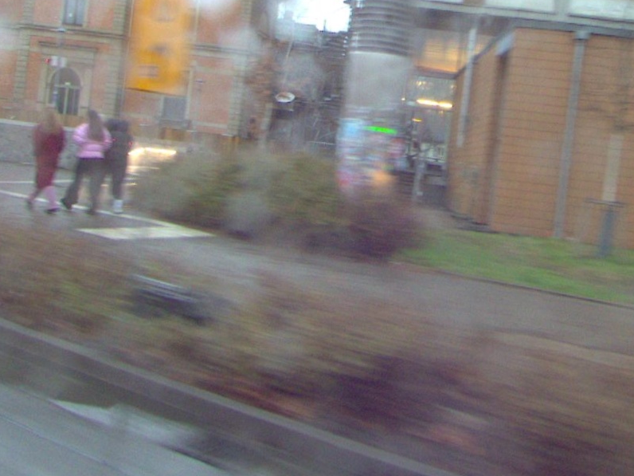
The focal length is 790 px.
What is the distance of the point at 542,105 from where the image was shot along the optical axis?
716 inches

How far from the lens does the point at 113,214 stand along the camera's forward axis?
6460 mm

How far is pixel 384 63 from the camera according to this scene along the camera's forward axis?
12.0m

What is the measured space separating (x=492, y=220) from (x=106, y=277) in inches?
532

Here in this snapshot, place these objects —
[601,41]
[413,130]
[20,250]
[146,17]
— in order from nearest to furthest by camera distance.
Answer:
[146,17]
[20,250]
[601,41]
[413,130]

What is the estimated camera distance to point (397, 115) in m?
12.2

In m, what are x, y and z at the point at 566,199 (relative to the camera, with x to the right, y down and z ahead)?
(5.90, -0.87, 18.16)

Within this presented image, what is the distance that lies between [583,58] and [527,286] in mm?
9663

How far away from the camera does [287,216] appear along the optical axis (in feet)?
40.0

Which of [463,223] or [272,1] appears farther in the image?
[463,223]

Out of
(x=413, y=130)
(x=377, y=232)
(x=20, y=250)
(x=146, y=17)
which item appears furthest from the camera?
(x=413, y=130)

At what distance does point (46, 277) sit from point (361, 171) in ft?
21.4

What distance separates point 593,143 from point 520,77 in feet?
7.45

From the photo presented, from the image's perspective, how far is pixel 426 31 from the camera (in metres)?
32.9

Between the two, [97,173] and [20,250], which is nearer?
[97,173]

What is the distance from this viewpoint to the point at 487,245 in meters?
14.8

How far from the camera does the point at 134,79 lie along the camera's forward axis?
6245 mm

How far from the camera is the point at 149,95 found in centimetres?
643

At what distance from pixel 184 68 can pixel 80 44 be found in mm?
832

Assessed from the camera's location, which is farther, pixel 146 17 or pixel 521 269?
pixel 521 269

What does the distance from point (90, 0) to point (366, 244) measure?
6.38 metres

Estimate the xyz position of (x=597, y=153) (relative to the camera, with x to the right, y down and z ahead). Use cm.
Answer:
(662, -190, 1799)

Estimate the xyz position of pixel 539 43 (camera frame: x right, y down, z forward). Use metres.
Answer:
(5.29, -4.43, 18.11)
